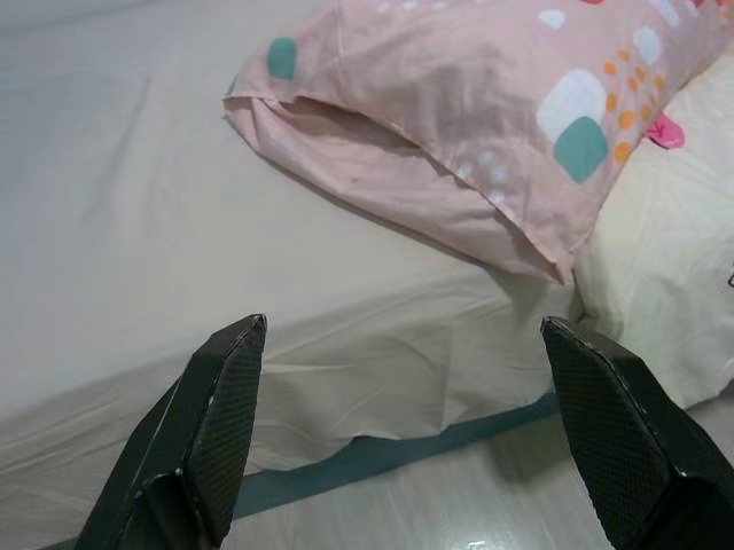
Estimate how far from the lens the surface at (687, 458) is. Answer in a sentence.
From the look of it, the surface at (687, 458) is 0.066 m from the camera.
How much distance separates the camera from the surface at (497, 323)? Answer in a sentence.
The distance between the lens and the surface at (497, 323) is 0.436 m.
Does the gap between the lens and the surface at (651, 379) exceed 0.1 m? (Y/N)
N.
Estimate the camera's range to the surface at (304, 502). Answer in a sentence.
The z-distance from the camera to the surface at (304, 502) is 0.724 m.
How far away from the viewer does the surface at (315, 405) sit? Answer in a sentence.
The distance between the lens and the surface at (315, 405) is 0.445 m.
Does the gap between the lens and the surface at (151, 282) exceed 0.25 m? (Y/N)
Y.
In this picture, how far from the camera is the surface at (521, 307)? Answer in a sentence.
The surface at (521, 307) appears at a camera distance of 0.431 m.
what is distance between the surface at (687, 458) and the surface at (151, 282)
Answer in a sentence.
In the real scene, the surface at (687, 458) and the surface at (151, 282) are separated by 0.446 m, point to point.
